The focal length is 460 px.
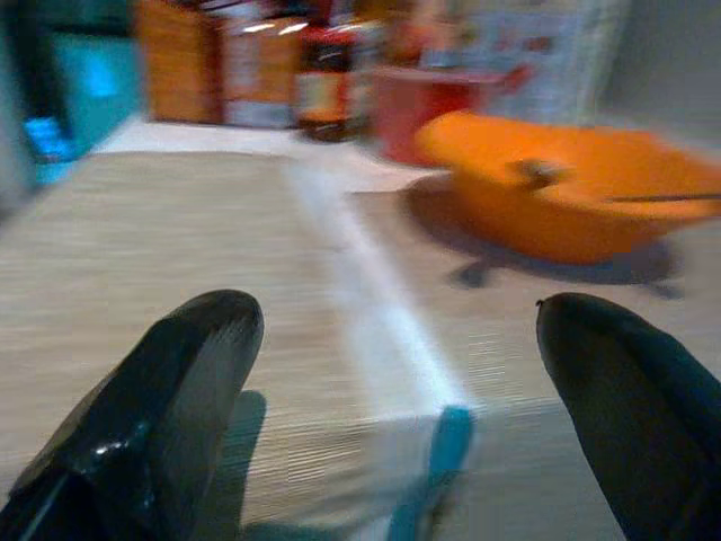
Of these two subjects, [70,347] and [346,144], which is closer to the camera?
[70,347]

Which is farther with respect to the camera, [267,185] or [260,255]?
[267,185]

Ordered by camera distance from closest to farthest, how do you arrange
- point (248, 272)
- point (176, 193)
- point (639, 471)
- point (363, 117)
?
point (639, 471) → point (248, 272) → point (176, 193) → point (363, 117)

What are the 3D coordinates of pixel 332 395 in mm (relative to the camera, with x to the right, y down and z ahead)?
(-13, 46, 168)

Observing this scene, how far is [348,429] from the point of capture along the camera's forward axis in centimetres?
16.5

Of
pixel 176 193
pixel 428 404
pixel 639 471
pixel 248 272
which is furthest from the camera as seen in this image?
pixel 176 193

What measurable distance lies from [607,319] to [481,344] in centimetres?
12.8

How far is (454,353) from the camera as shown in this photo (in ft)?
0.65

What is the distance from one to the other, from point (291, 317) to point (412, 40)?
348 millimetres

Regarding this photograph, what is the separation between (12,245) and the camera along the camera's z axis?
0.783 feet

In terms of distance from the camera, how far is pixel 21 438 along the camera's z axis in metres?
0.14

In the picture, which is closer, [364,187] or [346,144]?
[364,187]

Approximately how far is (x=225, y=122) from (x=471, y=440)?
47.1cm

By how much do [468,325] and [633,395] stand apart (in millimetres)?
148

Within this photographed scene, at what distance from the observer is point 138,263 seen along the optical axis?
9.30 inches

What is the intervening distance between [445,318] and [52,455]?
0.18m

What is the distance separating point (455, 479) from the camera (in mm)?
193

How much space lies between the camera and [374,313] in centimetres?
21.8

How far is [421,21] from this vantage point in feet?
1.42

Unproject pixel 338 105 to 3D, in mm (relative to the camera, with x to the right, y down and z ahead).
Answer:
(-31, -178, 493)

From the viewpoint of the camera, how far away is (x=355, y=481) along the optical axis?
0.17 metres

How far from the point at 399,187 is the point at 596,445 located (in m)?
0.32

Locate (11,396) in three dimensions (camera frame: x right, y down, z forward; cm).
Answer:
(-12.0, 4.3, 15.2)
